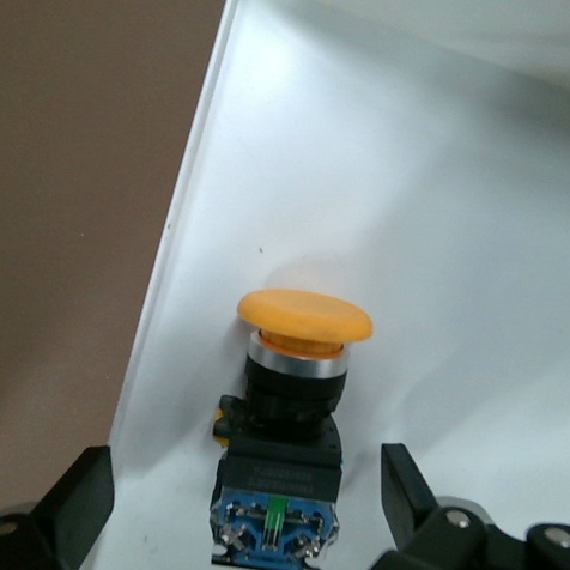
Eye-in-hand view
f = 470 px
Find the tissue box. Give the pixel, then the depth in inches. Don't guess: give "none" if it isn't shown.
none
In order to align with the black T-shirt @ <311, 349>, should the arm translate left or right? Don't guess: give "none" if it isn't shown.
none
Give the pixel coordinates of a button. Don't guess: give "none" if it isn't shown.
<292, 402>
